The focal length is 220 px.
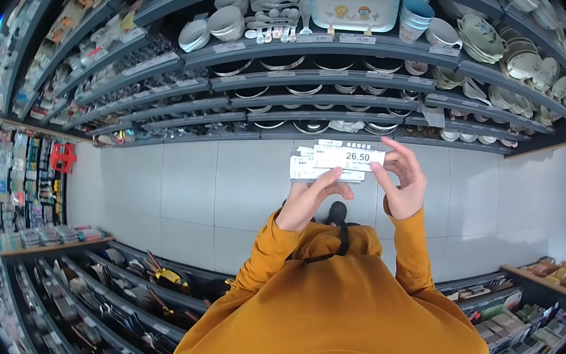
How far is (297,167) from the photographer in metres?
0.29

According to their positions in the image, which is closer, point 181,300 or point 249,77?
point 249,77

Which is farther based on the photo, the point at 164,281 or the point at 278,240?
the point at 164,281

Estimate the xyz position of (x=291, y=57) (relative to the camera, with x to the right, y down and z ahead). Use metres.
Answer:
(0.025, -0.423, 0.687)

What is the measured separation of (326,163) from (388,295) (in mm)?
210

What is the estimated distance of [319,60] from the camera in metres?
0.71

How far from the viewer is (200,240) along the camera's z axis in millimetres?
1632

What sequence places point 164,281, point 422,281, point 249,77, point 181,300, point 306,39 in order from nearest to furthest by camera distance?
point 422,281 < point 306,39 < point 249,77 < point 181,300 < point 164,281

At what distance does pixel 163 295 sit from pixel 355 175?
1535 millimetres

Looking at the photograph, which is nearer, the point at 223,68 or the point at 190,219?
the point at 223,68

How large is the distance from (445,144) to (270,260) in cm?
147.0

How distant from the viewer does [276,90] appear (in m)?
0.90

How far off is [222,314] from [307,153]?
0.855 feet

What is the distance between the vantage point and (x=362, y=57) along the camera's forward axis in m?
0.66

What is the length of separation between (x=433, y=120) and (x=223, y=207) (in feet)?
5.04

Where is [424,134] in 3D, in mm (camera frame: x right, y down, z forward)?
(939, -287, 1202)

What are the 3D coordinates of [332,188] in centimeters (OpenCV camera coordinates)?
(7.6, 1.8, 33.1)

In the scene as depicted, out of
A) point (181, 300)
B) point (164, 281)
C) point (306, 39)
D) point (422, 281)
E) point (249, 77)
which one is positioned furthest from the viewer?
point (164, 281)

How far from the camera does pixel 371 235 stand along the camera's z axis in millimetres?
591

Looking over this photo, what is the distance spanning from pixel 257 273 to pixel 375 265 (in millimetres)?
217

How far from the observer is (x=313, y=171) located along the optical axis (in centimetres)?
29.5

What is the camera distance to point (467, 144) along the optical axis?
1133 mm

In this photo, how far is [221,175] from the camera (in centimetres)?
165.1
